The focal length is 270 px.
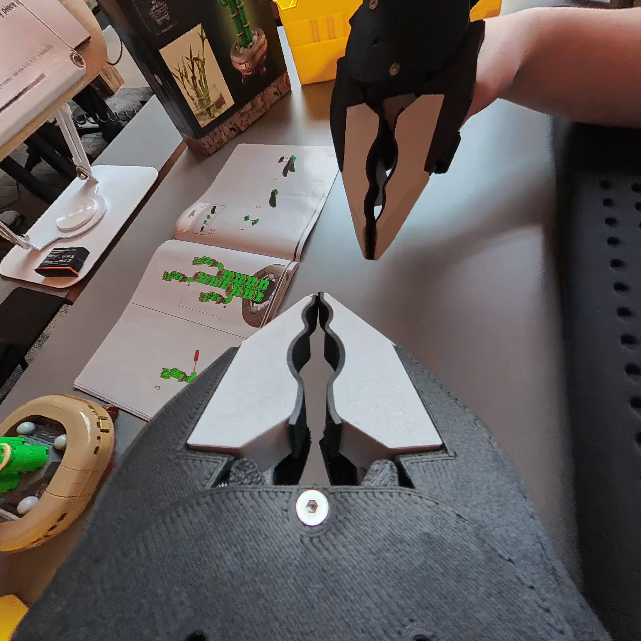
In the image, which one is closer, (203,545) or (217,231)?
(203,545)

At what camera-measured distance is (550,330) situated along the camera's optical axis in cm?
21.6

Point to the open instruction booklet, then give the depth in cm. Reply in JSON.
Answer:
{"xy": [225, 277], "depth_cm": 29.3}

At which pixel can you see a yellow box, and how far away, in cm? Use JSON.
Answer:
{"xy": [312, 45], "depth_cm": 40.1}

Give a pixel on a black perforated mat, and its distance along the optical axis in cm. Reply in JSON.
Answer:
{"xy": [607, 312], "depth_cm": 19.4}

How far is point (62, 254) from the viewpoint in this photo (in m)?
0.35

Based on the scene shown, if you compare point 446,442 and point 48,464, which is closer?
point 446,442

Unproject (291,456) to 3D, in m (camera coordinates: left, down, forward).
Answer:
(0.022, 0.106, 0.209)

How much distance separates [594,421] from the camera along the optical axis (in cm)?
17.2

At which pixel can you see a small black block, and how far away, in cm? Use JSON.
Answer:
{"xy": [62, 265], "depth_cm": 33.5}

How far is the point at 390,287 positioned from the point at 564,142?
242mm

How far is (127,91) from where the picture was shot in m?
2.21

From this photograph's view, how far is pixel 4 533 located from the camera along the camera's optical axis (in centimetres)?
17.2

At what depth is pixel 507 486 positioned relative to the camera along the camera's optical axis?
57mm

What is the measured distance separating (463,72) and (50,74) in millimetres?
382

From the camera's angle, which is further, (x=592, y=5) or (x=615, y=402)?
(x=592, y=5)

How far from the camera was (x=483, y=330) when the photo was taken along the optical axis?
0.23 m

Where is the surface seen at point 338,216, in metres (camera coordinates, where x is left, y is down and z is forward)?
(-0.021, -0.120, 0.312)

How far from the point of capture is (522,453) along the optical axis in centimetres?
18.5

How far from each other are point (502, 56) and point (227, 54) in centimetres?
35.2

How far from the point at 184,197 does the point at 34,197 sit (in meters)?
2.43
